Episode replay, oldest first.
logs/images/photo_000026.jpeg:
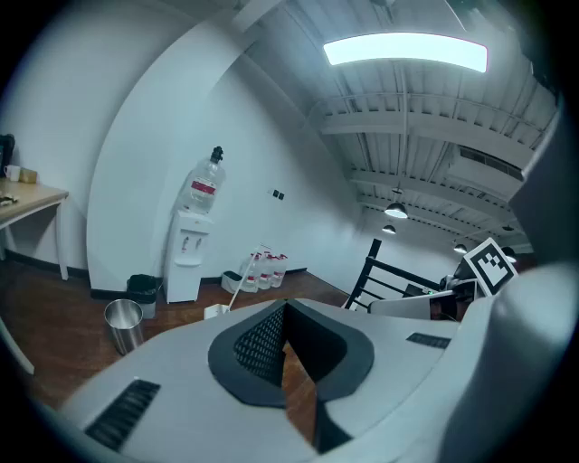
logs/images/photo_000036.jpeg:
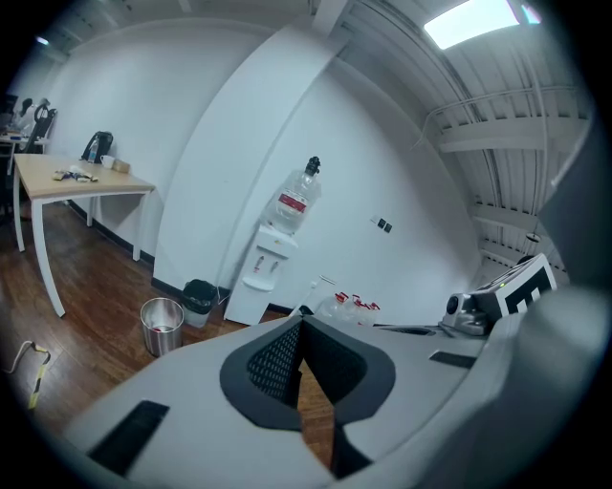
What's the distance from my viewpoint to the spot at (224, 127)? 0.71 meters.
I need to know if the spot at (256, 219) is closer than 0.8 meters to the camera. Nope.
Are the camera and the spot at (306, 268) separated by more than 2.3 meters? Nope.
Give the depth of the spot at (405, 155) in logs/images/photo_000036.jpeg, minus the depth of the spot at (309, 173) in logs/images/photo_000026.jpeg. -1.03 meters.
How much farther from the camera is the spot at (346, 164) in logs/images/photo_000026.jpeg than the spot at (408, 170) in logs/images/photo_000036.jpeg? 1.92 meters.
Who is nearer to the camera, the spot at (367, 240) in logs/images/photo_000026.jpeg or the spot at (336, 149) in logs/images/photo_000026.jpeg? The spot at (336, 149) in logs/images/photo_000026.jpeg.
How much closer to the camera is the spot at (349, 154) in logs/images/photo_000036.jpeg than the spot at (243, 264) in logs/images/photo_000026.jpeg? 0.60 meters.
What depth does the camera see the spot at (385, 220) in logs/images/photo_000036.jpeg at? 1.46 meters.
